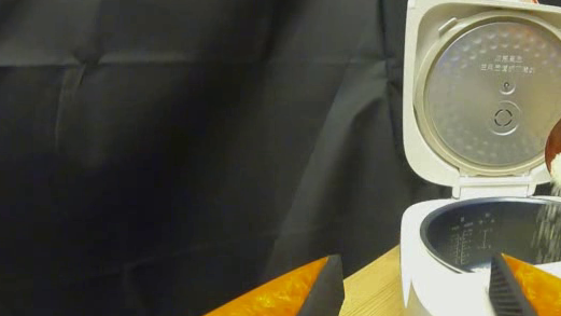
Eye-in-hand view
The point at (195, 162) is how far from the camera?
Looks like 23.6 inches.
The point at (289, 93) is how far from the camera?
Looks like 26.6 inches.
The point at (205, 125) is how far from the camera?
Looks like 23.5 inches.
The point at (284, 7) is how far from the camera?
Looks like 25.1 inches.
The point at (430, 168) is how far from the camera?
Looks like 14.4 inches.
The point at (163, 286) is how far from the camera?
Looks like 23.4 inches.
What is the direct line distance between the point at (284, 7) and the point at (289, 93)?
7.8 inches or so.
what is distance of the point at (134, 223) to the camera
It's roughly 21.9 inches from the lens.
